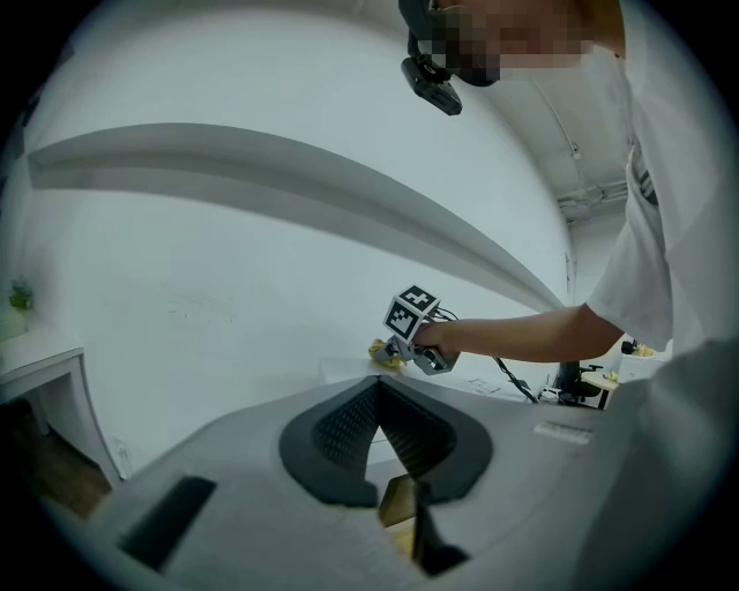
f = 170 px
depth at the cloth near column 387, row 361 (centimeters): 37.6
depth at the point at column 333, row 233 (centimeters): 53.7
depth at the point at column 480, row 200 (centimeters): 61.8
